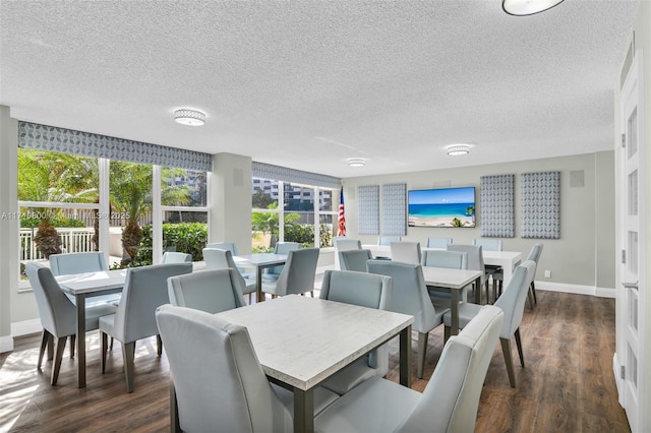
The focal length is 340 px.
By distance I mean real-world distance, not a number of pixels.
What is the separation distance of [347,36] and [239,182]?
3920 mm

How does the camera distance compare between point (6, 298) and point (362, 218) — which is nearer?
point (6, 298)

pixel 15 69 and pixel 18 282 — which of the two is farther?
pixel 18 282

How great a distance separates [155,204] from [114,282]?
2530 millimetres

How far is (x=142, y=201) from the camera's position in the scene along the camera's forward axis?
4820 millimetres

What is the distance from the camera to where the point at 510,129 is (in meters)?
3.97

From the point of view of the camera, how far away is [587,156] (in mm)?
5438

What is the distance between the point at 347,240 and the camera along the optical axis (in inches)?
212

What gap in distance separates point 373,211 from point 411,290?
5.19m

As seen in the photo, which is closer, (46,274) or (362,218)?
(46,274)

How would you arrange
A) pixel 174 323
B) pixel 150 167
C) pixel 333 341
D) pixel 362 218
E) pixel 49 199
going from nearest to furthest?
pixel 174 323, pixel 333 341, pixel 49 199, pixel 150 167, pixel 362 218

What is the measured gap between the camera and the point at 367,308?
1885mm

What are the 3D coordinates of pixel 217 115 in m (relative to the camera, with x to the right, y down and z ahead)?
(-1.09, -1.02, 3.43)

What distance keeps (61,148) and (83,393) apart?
2808mm

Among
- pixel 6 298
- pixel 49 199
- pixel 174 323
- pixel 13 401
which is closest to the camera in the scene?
pixel 174 323

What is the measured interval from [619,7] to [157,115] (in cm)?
359

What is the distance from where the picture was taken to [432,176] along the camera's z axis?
22.7ft

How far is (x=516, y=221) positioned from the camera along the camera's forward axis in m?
6.01

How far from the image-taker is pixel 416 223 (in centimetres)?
707

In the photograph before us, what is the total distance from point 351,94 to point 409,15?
1.10m

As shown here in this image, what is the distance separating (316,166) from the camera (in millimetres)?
6500

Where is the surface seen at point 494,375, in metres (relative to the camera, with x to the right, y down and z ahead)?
(1.32, 1.24, 2.67)

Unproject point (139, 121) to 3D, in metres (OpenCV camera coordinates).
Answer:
(-1.96, -1.00, 3.60)
